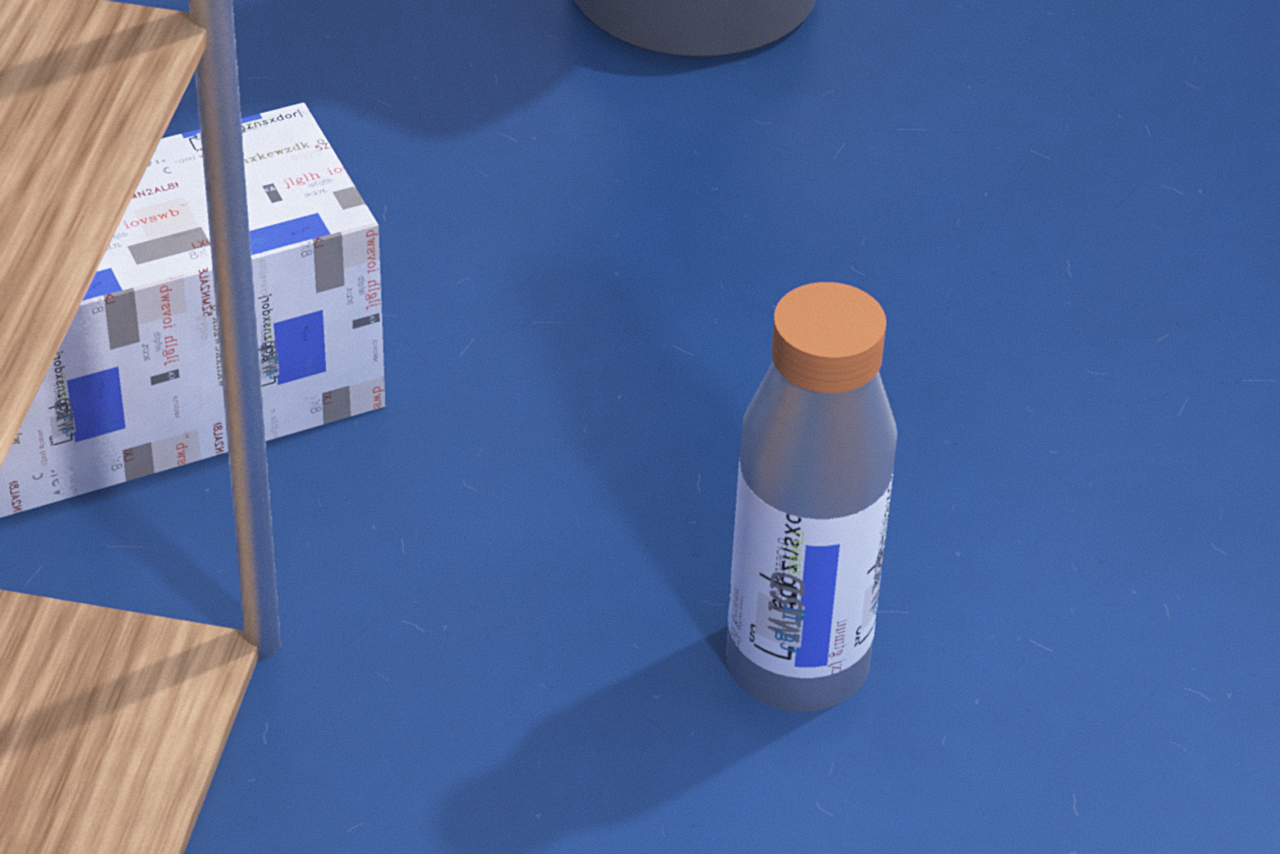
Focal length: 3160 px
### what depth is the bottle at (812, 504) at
866 millimetres or so.

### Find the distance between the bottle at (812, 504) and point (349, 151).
It comes to 305 millimetres.

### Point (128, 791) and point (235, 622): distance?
That's roughly 74 millimetres.

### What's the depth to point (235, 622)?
Its depth is about 945 millimetres.

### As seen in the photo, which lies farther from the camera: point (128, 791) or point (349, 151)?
Point (349, 151) is further.

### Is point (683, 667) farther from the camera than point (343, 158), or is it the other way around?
It would be point (343, 158).

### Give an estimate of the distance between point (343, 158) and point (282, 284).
The distance is about 152 millimetres.

